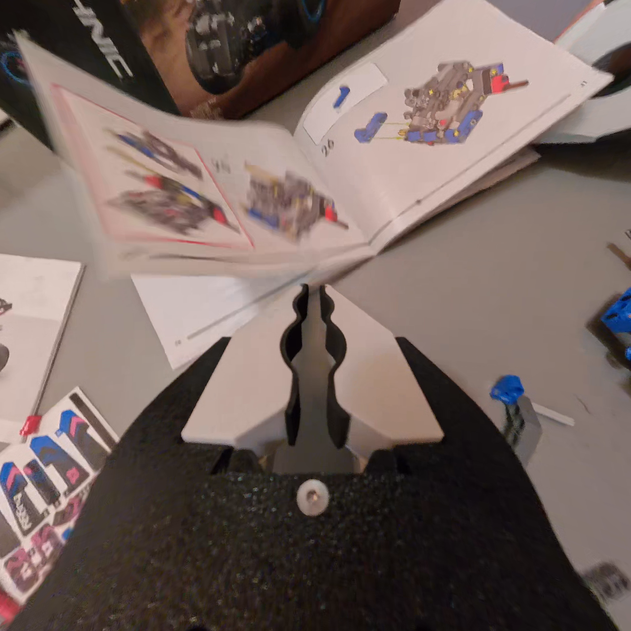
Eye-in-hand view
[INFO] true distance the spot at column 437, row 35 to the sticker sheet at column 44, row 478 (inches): 13
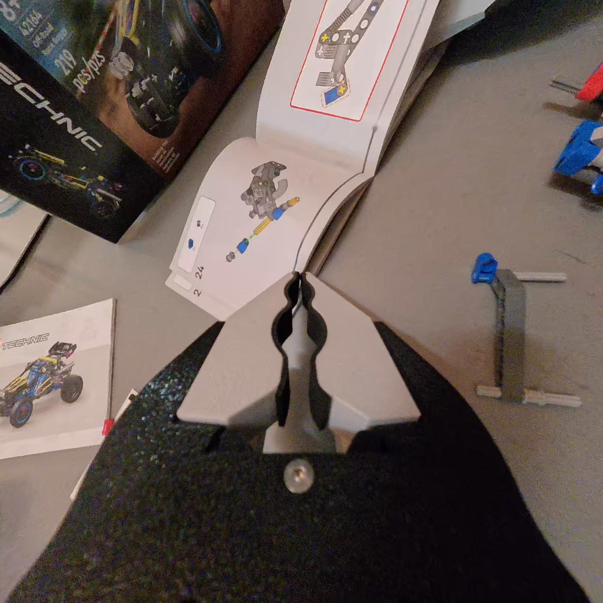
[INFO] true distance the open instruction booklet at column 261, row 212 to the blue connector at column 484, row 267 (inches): 5
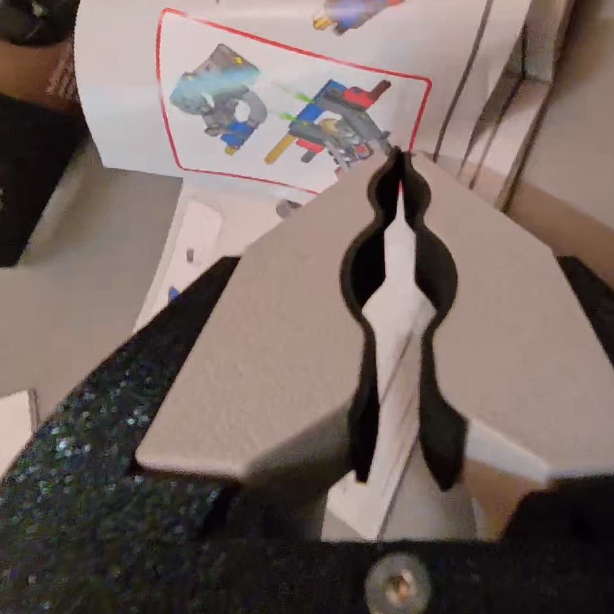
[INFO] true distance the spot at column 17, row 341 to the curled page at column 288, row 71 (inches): 7
